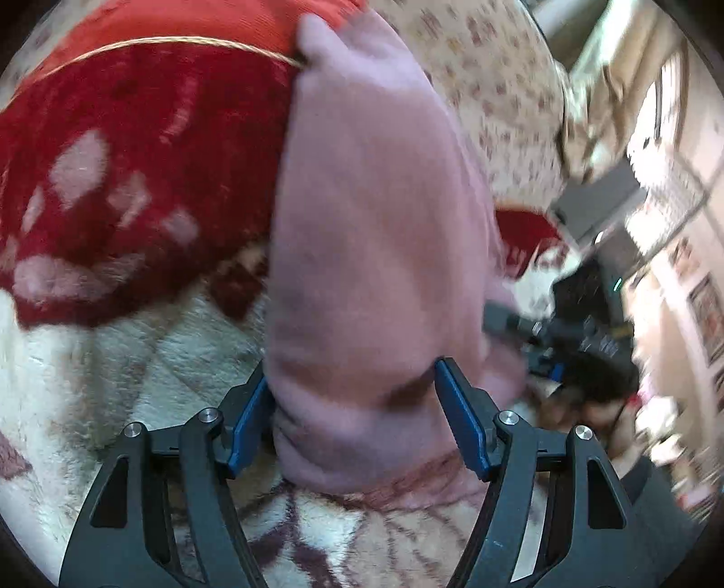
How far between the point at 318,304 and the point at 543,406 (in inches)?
8.82

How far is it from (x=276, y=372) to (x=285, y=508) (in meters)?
0.059

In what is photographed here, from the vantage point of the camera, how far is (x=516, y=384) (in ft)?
0.546

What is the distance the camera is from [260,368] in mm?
99

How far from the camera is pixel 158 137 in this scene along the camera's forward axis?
7.6 centimetres

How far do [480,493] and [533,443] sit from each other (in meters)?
0.122

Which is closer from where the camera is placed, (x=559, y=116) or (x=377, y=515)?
(x=377, y=515)

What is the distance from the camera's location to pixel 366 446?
9.6 centimetres

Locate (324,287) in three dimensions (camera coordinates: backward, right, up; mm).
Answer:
(-92, -11, 3)

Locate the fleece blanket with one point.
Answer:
(135, 361)

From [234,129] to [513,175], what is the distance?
0.555 m

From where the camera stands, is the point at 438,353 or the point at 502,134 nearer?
the point at 438,353

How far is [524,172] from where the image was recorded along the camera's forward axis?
48.9cm

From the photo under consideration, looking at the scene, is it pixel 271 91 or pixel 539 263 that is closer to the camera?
pixel 271 91

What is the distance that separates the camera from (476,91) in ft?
1.134

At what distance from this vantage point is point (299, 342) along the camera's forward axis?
0.093 meters

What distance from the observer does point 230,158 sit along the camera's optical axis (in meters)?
0.094

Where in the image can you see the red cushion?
(204,19)

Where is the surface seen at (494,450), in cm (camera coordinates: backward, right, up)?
(-6.6, 3.9, -4.5)

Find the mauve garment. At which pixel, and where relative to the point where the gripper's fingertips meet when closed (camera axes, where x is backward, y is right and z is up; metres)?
[376,235], offset (0.035, 0.006, 0.056)
